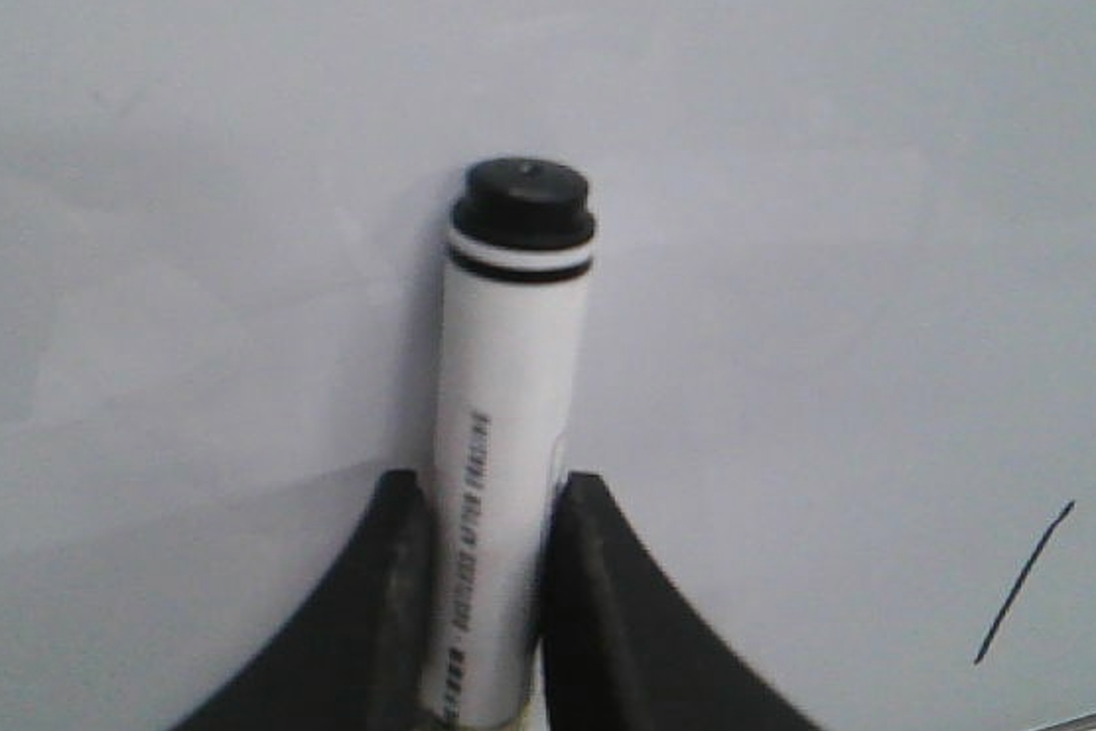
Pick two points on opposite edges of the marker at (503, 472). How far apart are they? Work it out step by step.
Physical size ≈ 1.4 cm
Edge pixels: (435, 464), (560, 479)
Size in the image = √((560 - 435)² + (479 - 464)²) = 126 px
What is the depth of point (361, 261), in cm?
10.2
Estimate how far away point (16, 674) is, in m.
0.12
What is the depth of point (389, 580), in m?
0.09
